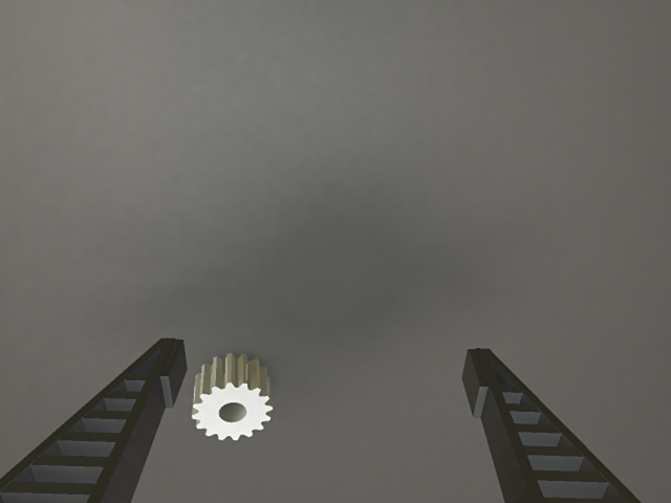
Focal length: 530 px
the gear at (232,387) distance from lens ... 0.175m
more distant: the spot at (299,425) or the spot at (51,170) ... The spot at (299,425)
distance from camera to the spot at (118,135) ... 0.144m
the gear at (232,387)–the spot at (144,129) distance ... 0.086m
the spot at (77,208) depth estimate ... 0.152m
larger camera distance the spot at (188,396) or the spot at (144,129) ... The spot at (188,396)
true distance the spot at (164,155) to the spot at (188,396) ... 0.092m
